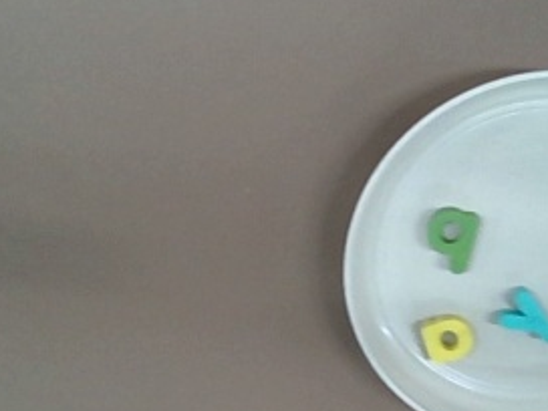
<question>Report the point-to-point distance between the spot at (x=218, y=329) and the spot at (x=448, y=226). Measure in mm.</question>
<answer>138 mm</answer>
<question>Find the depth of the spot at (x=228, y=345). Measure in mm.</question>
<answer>434 mm</answer>
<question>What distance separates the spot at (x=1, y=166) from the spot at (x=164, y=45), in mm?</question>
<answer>109 mm</answer>
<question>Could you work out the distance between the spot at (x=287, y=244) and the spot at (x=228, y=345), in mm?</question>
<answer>69 mm</answer>
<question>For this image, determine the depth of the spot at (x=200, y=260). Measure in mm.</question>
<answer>422 mm</answer>
